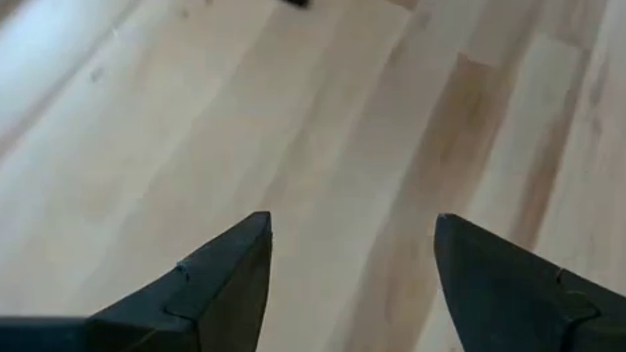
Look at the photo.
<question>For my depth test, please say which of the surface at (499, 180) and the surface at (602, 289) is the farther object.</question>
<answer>The surface at (499, 180).</answer>
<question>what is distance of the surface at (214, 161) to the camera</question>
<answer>~268mm.</answer>
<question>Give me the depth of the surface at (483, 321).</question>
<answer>~83mm.</answer>
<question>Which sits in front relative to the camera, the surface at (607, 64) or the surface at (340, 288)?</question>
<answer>The surface at (340, 288).</answer>
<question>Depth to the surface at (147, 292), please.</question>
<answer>~66mm.</answer>
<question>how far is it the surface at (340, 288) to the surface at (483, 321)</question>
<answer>~166mm.</answer>
